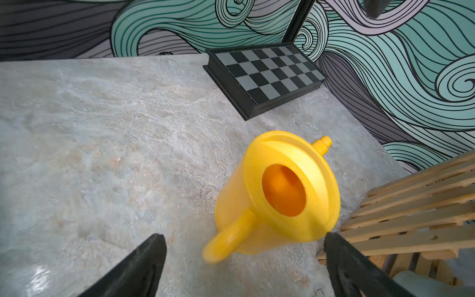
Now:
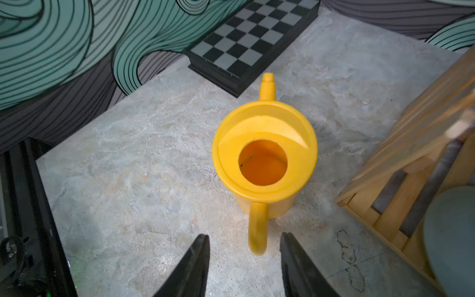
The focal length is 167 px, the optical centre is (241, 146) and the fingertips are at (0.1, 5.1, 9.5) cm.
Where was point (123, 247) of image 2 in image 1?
[47, 254]
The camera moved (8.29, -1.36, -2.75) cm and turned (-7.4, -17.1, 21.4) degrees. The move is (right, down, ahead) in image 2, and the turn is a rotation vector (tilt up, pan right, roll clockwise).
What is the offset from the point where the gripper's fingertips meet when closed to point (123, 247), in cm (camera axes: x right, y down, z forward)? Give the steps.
Same point in image 1: (47, 254)
Lens distortion: small
Corrected for the turn = (47, 254) rotated by (7.4, 17.1, -21.4) degrees = (176, 246)
Shift in x = 176 - 123 = 53 px
Pixels from centre = 176 - 241 = -65 px
Depth = (focal length * move right - pixels from centre * move ahead) / shift = (167 * 8.29 - (-65) * (-2.75)) / 53 = (1384.43 - 178.75) / 53 = 1205.68 / 53 = 22.7 cm
Right of the camera: about -16.2 cm
Down from the camera: about 12.8 cm
From the fingertips = (right, down, depth) - fingertips = (-16.2, 12.8, 22.7) - (0.1, 5.1, 9.5) = (-16.3, 7.7, 13.2) cm
Between the fingers? no
